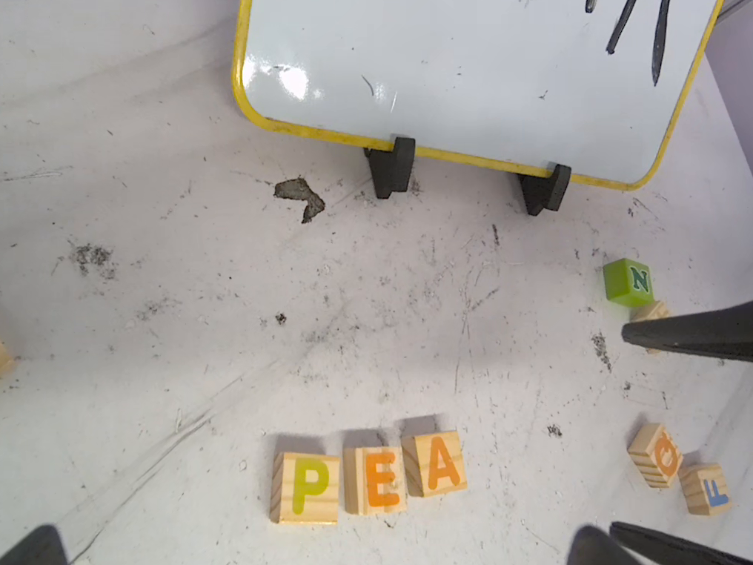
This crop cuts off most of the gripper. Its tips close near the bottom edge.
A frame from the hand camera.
Q1. Does the TCP fall short of the green cube after 11 cm along its heading? Return a boolean.
A1. True

Q2. Does the TCP fall short of the orange-lettered block @ (x=371, y=466) after 9 cm along its heading? Return a boolean.
A2. True

Q3. what sideways move puts the gripper in line with the orange-lettered block @ (x=371, y=466)?
A3. Right: 2.5 cm

Q4. Give the horizontal offset in the image from the fingertips to the green cube.
A4. Right: 23.8 cm

